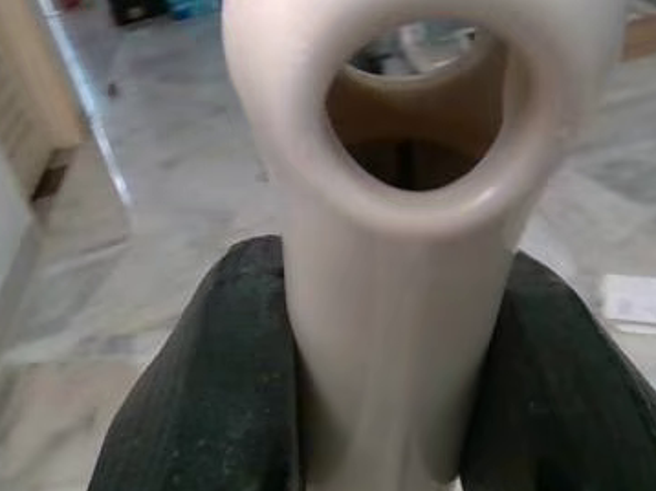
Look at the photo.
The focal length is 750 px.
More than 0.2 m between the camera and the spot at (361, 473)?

No.

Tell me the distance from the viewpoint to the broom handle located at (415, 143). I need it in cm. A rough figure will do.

The depth is 7 cm.

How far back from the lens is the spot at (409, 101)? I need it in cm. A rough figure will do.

It's 7 cm away.

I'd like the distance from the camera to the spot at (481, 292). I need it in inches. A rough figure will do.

Roughly 3 in.

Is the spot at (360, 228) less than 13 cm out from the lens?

Yes.

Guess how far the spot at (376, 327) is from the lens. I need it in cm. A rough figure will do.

7 cm, roughly.

